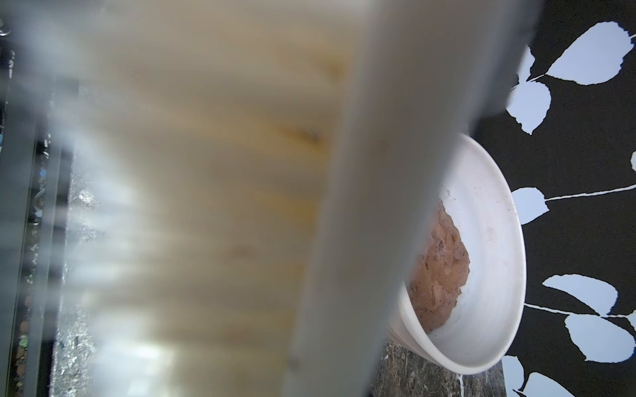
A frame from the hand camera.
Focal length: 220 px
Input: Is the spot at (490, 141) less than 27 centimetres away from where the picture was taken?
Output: Nope
